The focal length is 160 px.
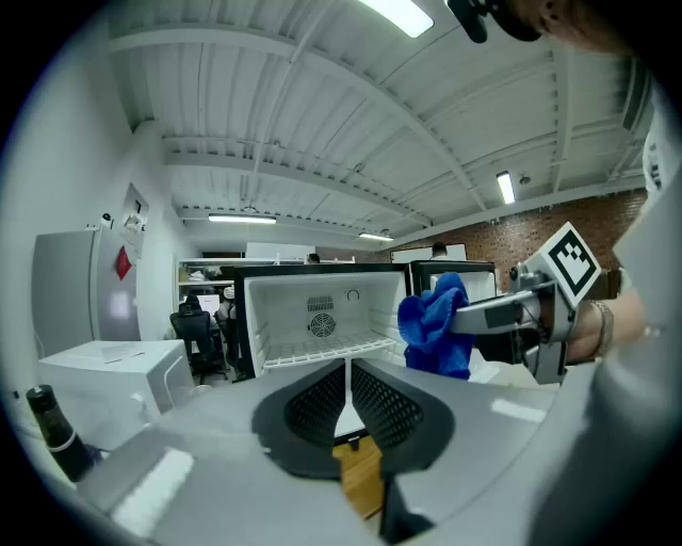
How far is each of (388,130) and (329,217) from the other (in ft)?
7.849

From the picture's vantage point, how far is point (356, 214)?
3557mm

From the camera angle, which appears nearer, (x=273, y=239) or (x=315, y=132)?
(x=315, y=132)

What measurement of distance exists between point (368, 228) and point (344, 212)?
894 millimetres

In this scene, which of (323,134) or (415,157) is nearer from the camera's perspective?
(323,134)

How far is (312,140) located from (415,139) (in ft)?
4.014

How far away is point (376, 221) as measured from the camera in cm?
384.8

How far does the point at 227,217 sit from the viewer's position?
226.3cm

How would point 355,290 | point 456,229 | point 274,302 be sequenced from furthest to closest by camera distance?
1. point 456,229
2. point 355,290
3. point 274,302

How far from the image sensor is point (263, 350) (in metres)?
0.346

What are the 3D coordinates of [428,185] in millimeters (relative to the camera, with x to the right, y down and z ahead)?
(1441, -1645, 2459)

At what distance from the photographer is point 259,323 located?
0.341 metres

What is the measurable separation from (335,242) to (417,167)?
2.703 m

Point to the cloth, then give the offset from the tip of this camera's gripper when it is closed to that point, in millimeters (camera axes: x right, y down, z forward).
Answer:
(436,325), offset (78, -7, 32)

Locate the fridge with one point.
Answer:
(320, 315)

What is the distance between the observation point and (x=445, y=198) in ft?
9.337

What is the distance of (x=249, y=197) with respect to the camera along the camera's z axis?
2432 mm

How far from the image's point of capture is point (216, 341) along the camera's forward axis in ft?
6.629

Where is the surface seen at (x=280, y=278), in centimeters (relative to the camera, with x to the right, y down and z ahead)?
(-13.6, 0.3, 31.4)
